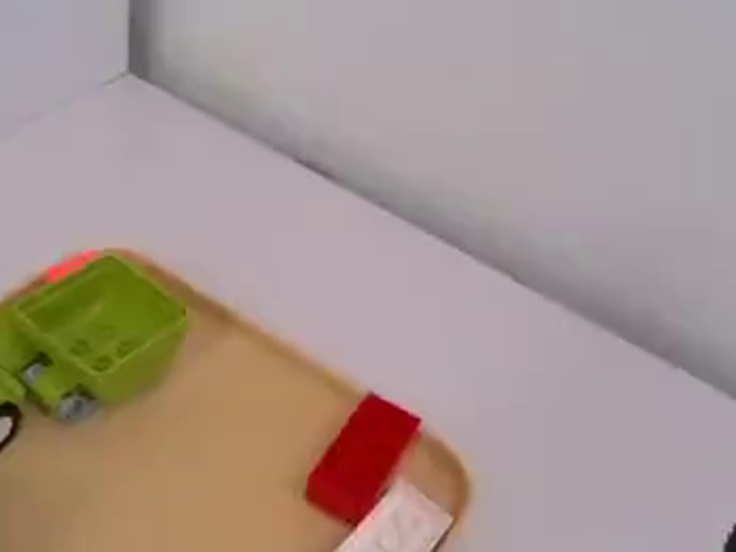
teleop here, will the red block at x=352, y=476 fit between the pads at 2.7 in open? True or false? True
